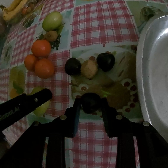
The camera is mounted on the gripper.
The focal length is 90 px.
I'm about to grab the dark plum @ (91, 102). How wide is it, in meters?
0.027 meters wide.
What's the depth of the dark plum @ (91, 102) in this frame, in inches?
Maybe 4.3 inches.
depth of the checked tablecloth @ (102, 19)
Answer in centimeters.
Roughly 15.0 centimeters from the viewpoint.
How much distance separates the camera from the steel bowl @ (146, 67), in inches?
Roughly 4.3 inches.
